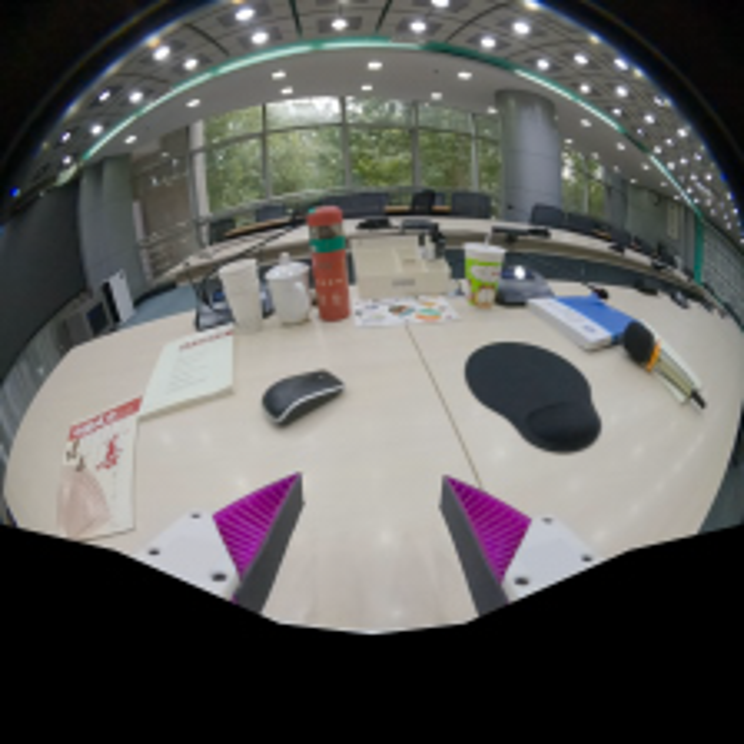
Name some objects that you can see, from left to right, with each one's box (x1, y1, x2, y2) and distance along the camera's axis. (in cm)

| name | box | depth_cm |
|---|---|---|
| red and white booklet | [140, 326, 232, 418] | 44.5 |
| white cup | [219, 259, 262, 332] | 49.3 |
| black computer mouse | [262, 372, 345, 425] | 35.2 |
| white teapot | [266, 252, 312, 326] | 51.8 |
| red bottle | [306, 206, 352, 322] | 54.9 |
| beige storage box | [349, 236, 452, 299] | 67.2 |
| colorful sticker sheet | [355, 296, 458, 329] | 59.5 |
| black mouse pad | [465, 342, 601, 452] | 36.0 |
| green paper cup | [465, 242, 505, 309] | 51.9 |

